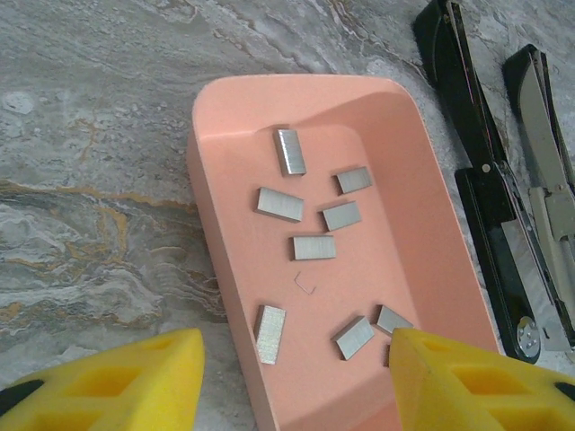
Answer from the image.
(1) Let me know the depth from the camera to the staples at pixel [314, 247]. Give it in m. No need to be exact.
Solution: Approx. 0.19 m.
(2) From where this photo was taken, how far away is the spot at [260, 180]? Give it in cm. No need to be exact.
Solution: Approx. 19 cm.
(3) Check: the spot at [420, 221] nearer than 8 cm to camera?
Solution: No.
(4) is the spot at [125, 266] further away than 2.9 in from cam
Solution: Yes.
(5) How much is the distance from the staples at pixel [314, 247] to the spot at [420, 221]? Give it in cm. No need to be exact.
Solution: Approx. 7 cm.
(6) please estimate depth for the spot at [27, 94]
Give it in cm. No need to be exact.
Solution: Approx. 15 cm.
